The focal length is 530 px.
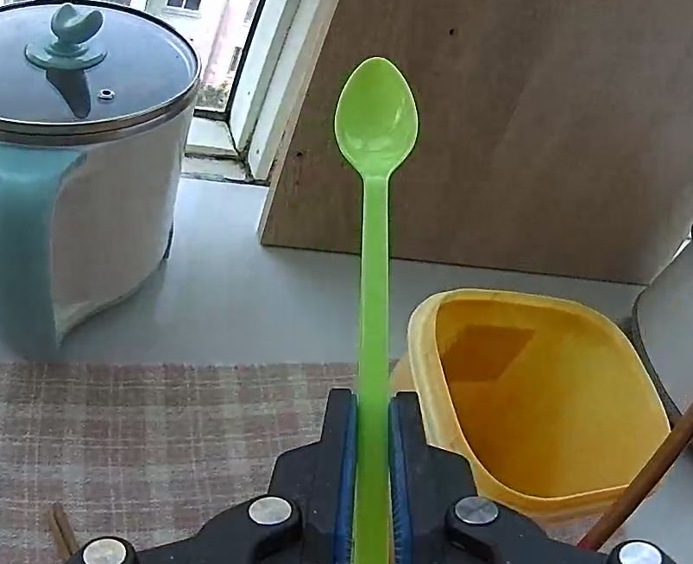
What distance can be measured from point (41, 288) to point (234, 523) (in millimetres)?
191

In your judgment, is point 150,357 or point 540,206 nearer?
point 150,357

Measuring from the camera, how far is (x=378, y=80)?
0.156 meters

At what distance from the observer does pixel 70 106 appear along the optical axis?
0.223m

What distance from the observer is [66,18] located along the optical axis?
0.235 metres

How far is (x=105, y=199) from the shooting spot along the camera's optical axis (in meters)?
0.251

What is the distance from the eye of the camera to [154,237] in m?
0.323

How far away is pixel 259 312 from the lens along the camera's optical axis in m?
0.382

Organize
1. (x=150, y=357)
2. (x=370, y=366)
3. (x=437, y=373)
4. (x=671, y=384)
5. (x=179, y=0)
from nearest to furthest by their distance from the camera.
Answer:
1. (x=370, y=366)
2. (x=437, y=373)
3. (x=150, y=357)
4. (x=179, y=0)
5. (x=671, y=384)

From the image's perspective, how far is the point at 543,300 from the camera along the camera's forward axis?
27.2 centimetres

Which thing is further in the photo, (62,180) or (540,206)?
(540,206)

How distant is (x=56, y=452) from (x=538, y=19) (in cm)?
44.2

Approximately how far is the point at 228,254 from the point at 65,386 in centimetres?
17.1

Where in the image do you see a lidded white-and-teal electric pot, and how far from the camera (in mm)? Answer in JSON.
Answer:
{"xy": [61, 176], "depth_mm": 208}

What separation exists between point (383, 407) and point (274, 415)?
0.221m

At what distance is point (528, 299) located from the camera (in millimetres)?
269

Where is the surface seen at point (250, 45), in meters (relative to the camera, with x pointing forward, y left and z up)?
(0.433, 0.086, 0.208)

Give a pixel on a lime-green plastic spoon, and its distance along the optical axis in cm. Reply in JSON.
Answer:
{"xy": [373, 212], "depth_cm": 14.4}

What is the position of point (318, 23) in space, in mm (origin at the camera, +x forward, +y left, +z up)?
(346, 22, 182)
